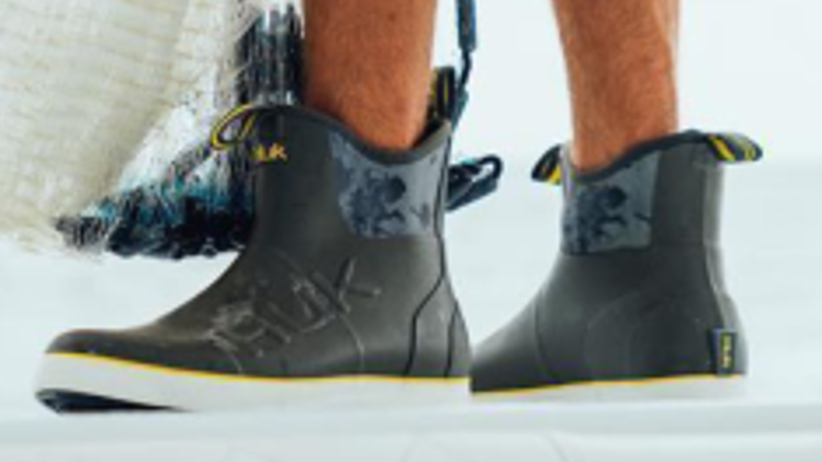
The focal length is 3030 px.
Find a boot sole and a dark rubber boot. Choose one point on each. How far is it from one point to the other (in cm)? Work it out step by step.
Boot sole: at (222, 390), depth ≈ 206.8 cm
Dark rubber boot: at (299, 288), depth ≈ 212.0 cm
Difference in the image plane ≈ 8.4 cm
Depth difference = 212.0 - 206.8 = 5.2 cm
Straight-line distance = √(difference in the image plane² + depth difference²) = √(8.4² + 5.2²) = 9.9 cm
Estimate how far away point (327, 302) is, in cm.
211.4
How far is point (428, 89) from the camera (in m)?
2.20
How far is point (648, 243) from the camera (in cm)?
231.1
